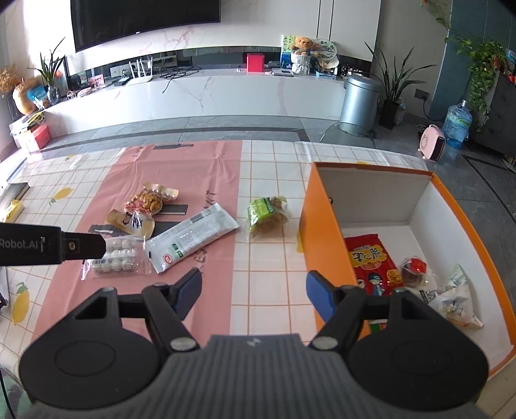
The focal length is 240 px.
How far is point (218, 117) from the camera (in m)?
1.621
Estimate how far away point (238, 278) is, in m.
0.310
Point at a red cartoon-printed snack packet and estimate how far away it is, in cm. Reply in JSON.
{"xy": [377, 274], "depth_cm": 28.4}
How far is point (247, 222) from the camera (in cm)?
37.8
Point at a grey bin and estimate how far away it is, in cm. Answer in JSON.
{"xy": [362, 91], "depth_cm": 129.2}
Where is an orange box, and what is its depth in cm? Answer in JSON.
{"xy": [414, 216], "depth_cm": 36.0}
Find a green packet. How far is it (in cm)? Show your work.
Pixel: (266, 213)
Endpoints: (248, 217), (285, 212)
Apparent size = sqrt((285 - 248)^2 + (217 - 212)^2) = 37 px
Actual size: about 5.3 cm
Distance from the camera = focal length * actual size / apparent size = 240 * 5.3 / 37 = 34.4 cm
